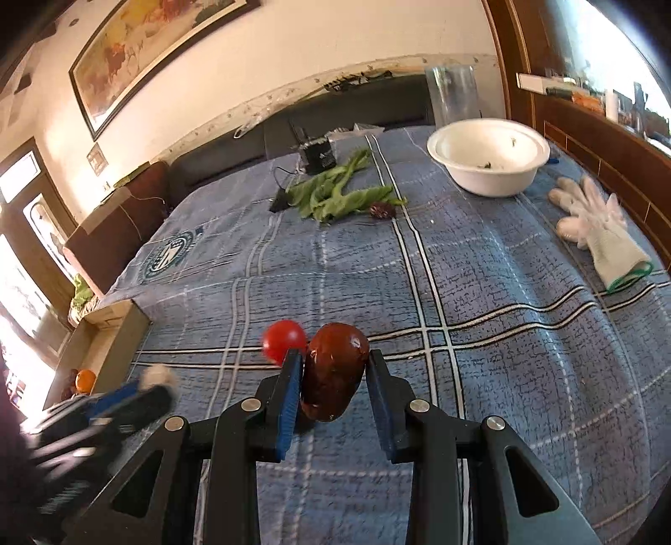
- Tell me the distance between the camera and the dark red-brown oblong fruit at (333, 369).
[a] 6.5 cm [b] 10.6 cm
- [b] 10.6 cm
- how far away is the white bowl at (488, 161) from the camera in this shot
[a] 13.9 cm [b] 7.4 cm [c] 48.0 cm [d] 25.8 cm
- [d] 25.8 cm
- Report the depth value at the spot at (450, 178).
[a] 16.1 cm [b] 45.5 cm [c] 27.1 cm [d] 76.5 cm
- [c] 27.1 cm
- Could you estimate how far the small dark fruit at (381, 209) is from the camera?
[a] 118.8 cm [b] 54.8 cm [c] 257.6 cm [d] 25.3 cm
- [d] 25.3 cm
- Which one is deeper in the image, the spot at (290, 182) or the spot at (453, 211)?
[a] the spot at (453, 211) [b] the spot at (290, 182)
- [b] the spot at (290, 182)
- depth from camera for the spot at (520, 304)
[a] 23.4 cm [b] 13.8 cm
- [b] 13.8 cm
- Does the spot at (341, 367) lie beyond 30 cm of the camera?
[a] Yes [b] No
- [b] No
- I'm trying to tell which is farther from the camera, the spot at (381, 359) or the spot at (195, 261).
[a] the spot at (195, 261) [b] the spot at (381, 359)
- [a] the spot at (195, 261)
